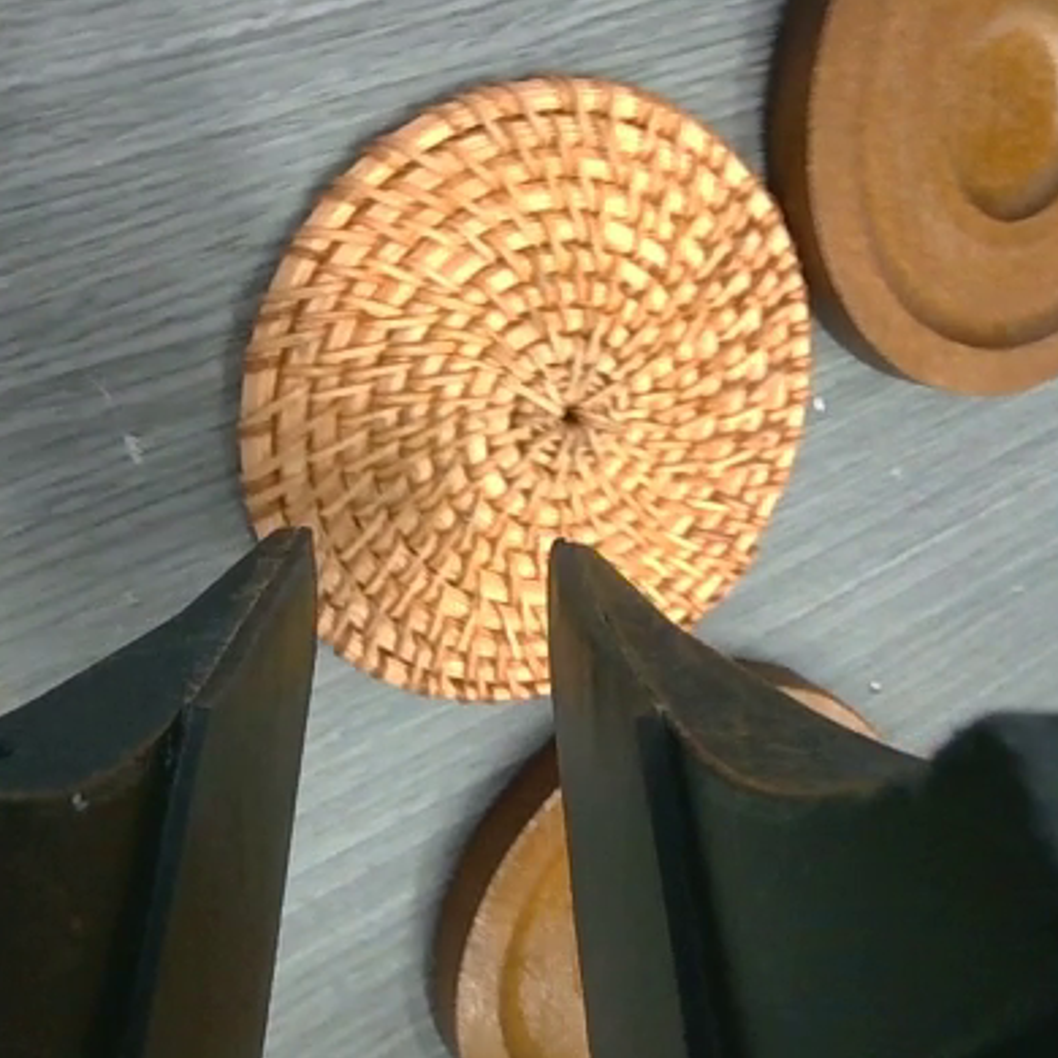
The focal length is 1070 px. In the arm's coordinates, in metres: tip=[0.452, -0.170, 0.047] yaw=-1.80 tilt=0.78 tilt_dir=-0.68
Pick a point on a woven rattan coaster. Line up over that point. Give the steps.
Woven rattan coaster: pixel (530, 335)
Where the gripper would land: (373, 514)
Error right in the image ≈ 0.025 m
Error up in the image ≈ 0.027 m
Image right, in the arm's axes = (cos(yaw), sin(yaw)) = (cos(-1.80), sin(-1.80)) = (-0.227, -0.974)
Image up, in the arm's axes = (-sin(yaw), cos(yaw)) = (0.974, -0.227)
Move = error right × image right + error up × image up = 0.025 × (-0.227, -0.974) + 0.027 × (0.974, -0.227) = (0.021, -0.030) m
New position = tip + move = (0.452, -0.170) + (0.021, -0.030) = (0.473, -0.200) m
Distance to move = √(0.021² + (-0.030)²) = 0.037 m
Already lined up (within 0.02 m)? 0.037 ≥ 0.02, so no
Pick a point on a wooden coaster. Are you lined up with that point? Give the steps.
Wooden coaster: pixel (1005, 63)
Where the gripper would land: (373, 514)
Error right in the image ≈ 0.122 m
Error up in the image ≈ 0.076 m
Image right, in the arm's axes = (cos(yaw), sin(yaw)) = (cos(-1.80), sin(-1.80)) = (-0.227, -0.974)
Image up, in the arm's axes = (-sin(yaw), cos(yaw)) = (0.974, -0.227)
Move = error right × image right + error up × image up = 0.122 × (-0.227, -0.974) + 0.076 × (0.974, -0.227) = (0.046, -0.136) m
New position = tip + move = (0.452, -0.170) + (0.046, -0.136) = (0.498, -0.306) m
Distance to move = √(0.046² + (-0.136)²) = 0.144 m
Lined up (within 0.02 m)? 0.144 ≥ 0.02, so no
